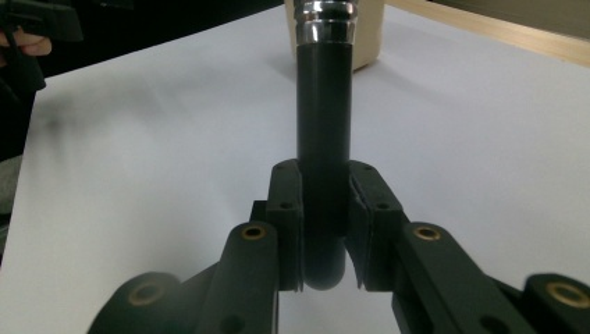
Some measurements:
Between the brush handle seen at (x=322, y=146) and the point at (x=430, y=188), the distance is 15.7 centimetres.
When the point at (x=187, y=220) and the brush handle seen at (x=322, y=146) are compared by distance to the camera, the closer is the brush handle seen at (x=322, y=146).
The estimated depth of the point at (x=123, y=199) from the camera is 24.1 centimetres.
